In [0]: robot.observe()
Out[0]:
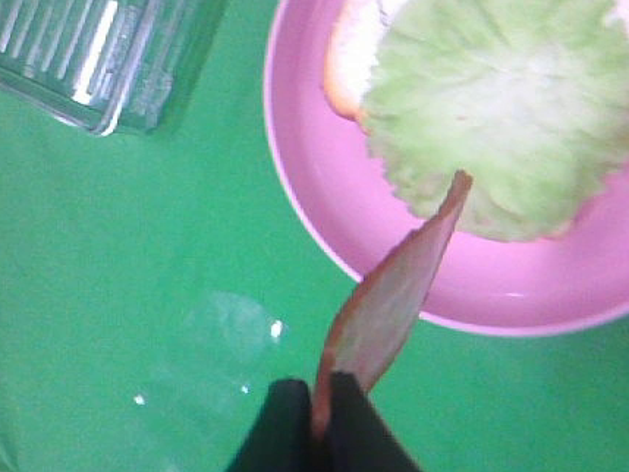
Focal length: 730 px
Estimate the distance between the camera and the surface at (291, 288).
36 cm
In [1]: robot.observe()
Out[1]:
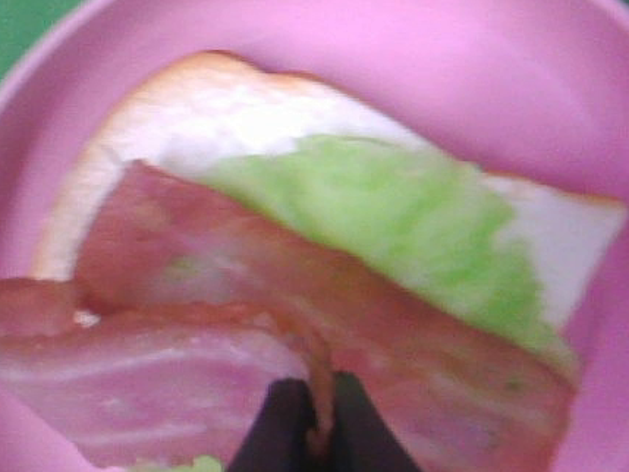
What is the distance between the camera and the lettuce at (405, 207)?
18 cm
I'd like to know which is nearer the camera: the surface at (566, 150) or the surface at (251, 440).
The surface at (251, 440)
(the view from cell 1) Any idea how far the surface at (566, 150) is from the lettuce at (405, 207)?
5 cm
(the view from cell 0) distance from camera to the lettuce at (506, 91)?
31 cm
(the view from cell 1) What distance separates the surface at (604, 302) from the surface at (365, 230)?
7 cm
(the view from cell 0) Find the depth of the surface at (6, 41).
42 cm
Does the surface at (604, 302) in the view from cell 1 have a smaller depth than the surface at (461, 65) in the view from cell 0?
Yes
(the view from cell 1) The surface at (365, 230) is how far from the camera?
18 cm
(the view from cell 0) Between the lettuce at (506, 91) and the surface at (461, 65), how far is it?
2 cm
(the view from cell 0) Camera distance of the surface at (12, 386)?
41 cm
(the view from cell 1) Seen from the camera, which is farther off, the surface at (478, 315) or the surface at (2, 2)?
The surface at (2, 2)
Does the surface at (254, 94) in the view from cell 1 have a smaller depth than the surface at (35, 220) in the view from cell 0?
Yes
